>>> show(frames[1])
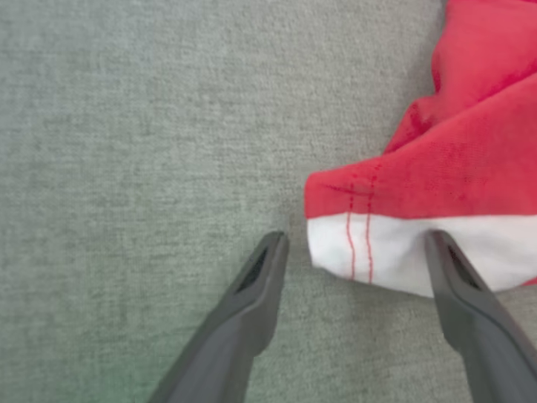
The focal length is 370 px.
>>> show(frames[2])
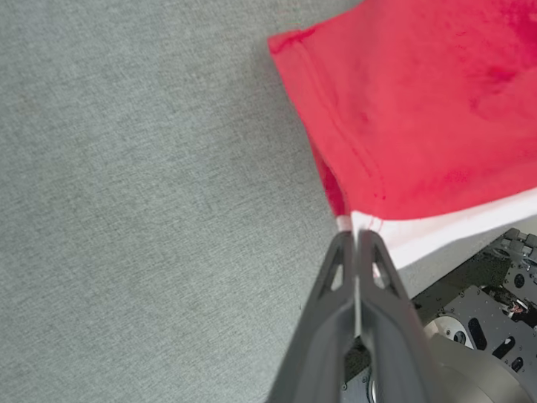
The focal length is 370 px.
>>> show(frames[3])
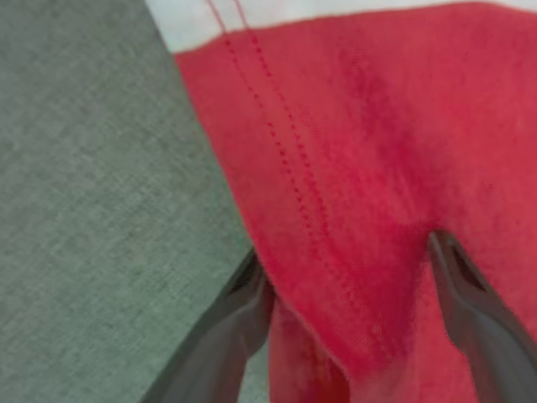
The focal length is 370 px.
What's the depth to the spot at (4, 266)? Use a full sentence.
The estimated depth of the spot at (4, 266) from the camera is 0.107 meters.
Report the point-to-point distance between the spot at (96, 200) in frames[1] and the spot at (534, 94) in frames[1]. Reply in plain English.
Straight-line distance, the spot at (96, 200) in frames[1] to the spot at (534, 94) in frames[1]: 0.136 meters.
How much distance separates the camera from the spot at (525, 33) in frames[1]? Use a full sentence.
The distance from the camera to the spot at (525, 33) in frames[1] comes out to 0.123 meters.
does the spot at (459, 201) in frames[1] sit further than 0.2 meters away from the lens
No
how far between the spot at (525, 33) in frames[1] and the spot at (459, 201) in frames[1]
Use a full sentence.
The straight-line distance between the spot at (525, 33) in frames[1] and the spot at (459, 201) in frames[1] is 0.084 meters.
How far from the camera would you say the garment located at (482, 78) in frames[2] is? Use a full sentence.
The picture puts the garment located at (482, 78) in frames[2] at a depth of 0.213 meters.
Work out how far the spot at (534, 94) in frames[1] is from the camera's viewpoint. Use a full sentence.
The camera is separated from the spot at (534, 94) in frames[1] by 0.105 meters.
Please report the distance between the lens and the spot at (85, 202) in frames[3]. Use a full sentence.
The spot at (85, 202) in frames[3] has a depth from the camera of 0.103 meters.
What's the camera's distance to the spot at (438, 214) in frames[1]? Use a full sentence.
Measured from the camera, the spot at (438, 214) in frames[1] is 0.098 meters away.
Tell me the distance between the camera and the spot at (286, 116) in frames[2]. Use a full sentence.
The distance between the lens and the spot at (286, 116) in frames[2] is 0.205 meters.
